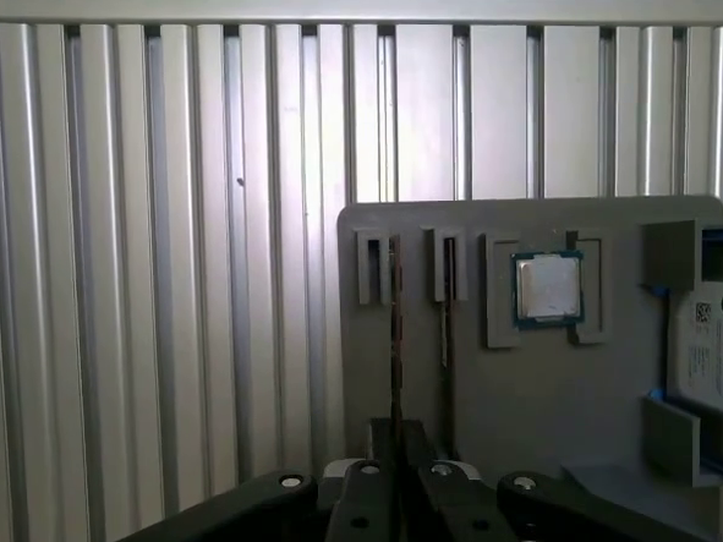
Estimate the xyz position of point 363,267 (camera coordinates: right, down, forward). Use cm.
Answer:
(0.1, -0.2, 22.9)

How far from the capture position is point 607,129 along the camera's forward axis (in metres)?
0.260

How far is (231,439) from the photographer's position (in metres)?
0.254

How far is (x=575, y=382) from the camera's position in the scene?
254mm

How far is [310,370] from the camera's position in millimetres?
255

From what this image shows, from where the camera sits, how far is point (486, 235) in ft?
0.789

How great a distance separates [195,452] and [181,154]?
15.6 cm

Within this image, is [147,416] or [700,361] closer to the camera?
[700,361]

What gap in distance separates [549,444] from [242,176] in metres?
0.215

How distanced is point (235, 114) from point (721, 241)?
23.9cm

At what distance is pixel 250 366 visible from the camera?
25.4 centimetres

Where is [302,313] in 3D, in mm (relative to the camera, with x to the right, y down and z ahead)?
(-31, 23, 253)

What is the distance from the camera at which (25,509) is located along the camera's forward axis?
0.822 feet

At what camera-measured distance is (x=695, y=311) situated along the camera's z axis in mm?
230

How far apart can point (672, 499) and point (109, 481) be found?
306 millimetres

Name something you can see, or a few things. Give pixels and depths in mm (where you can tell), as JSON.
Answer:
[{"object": "ram", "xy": [403, 333]}, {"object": "processor chip", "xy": [547, 288], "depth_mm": 239}, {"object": "hard drive", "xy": [717, 352], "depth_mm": 218}]

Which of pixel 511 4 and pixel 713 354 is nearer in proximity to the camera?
pixel 713 354

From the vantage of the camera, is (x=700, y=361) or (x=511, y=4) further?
(x=511, y=4)
